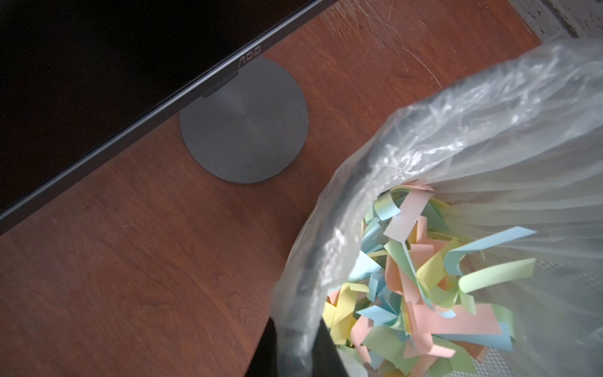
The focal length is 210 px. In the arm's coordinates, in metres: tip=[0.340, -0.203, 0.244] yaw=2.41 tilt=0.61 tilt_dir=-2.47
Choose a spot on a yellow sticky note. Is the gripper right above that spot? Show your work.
Yellow sticky note: pixel (331, 309)
Spot straight below the gripper: (298, 310)
Error right in the picture ≈ 0.043 m
Error up in the picture ≈ -0.038 m
Picture right, in the arm's axes = (cos(yaw), sin(yaw)) = (cos(2.41), sin(2.41)) = (-0.744, 0.668)
Picture up, in the arm's axes = (-sin(yaw), cos(yaw)) = (-0.668, -0.744)
Move = error right × picture right + error up × picture up = 0.043 × (-0.744, 0.668) + (-0.038) × (-0.668, -0.744) = (-0.007, 0.057) m
New position = tip + move = (0.340, -0.203) + (-0.007, 0.057) = (0.333, -0.146) m
Distance to move = √((-0.007)² + 0.057²) = 0.057 m
Lined up (within 0.02 m)? 0.057 ≥ 0.02, so no
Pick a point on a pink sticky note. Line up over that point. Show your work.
Pink sticky note: pixel (399, 229)
Spot straight below the gripper: (298, 310)
Error right in the picture ≈ 0.105 m
Error up in the picture ≈ 0.030 m
Picture right, in the arm's axes = (cos(yaw), sin(yaw)) = (cos(2.41), sin(2.41)) = (-0.744, 0.668)
Picture up, in the arm's axes = (-sin(yaw), cos(yaw)) = (-0.668, -0.744)
Move = error right × picture right + error up × picture up = 0.105 × (-0.744, 0.668) + 0.030 × (-0.668, -0.744) = (-0.098, 0.048) m
New position = tip + move = (0.340, -0.203) + (-0.098, 0.048) = (0.242, -0.155) m
Distance to move = √((-0.098)² + 0.048²) = 0.109 m
Lined up before the move (within 0.02 m)? 0.109 ≥ 0.02, so no
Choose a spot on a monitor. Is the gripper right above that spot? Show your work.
Monitor: pixel (105, 66)
Spot straight below the gripper: (298, 310)
Error right in the picture ≈ -0.108 m
Error up in the picture ≈ 0.118 m
Picture right, in the arm's axes = (cos(yaw), sin(yaw)) = (cos(2.41), sin(2.41)) = (-0.744, 0.668)
Picture up, in the arm's axes = (-sin(yaw), cos(yaw)) = (-0.668, -0.744)
Move = error right × picture right + error up × picture up = -0.108 × (-0.744, 0.668) + 0.118 × (-0.668, -0.744) = (0.002, -0.160) m
New position = tip + move = (0.340, -0.203) + (0.002, -0.160) = (0.342, -0.363) m
Distance to move = √(0.002² + (-0.160)²) = 0.160 m
Lined up (within 0.02 m)? 0.160 ≥ 0.02, so no
